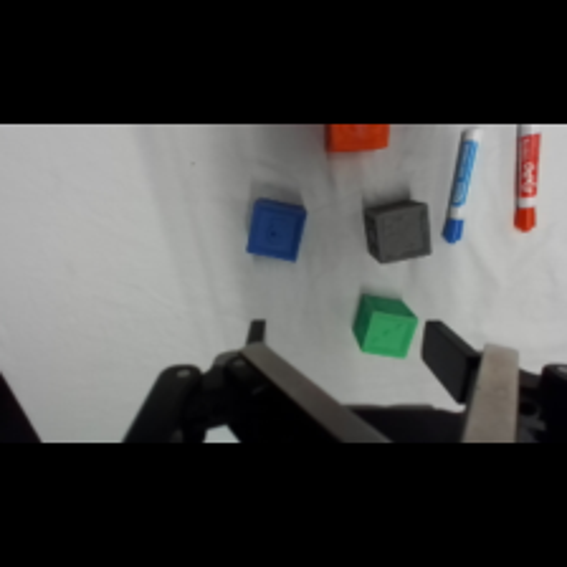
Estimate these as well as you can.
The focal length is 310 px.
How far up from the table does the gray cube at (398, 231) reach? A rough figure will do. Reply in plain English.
It stands 5 centimetres high.

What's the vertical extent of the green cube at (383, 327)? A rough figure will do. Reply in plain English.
It's 5 centimetres tall.

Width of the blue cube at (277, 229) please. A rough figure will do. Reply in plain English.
roughly 5 centimetres

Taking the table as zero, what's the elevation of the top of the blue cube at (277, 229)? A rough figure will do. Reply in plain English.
Its top is 5 centimetres up.

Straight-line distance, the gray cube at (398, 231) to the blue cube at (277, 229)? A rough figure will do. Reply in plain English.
Somewhere around 13 centimetres.

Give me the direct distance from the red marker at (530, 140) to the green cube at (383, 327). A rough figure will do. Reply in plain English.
About 26 centimetres apart.

